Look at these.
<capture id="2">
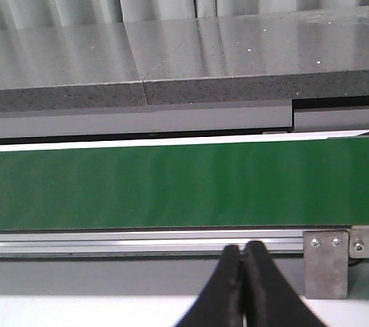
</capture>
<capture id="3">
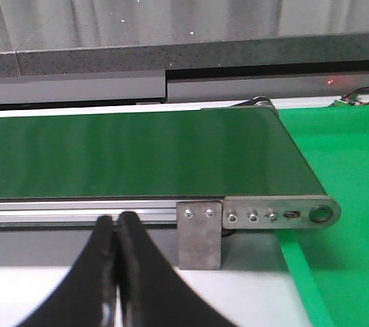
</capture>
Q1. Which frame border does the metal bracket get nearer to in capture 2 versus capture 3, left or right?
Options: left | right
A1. right

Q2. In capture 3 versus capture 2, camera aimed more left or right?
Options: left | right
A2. right

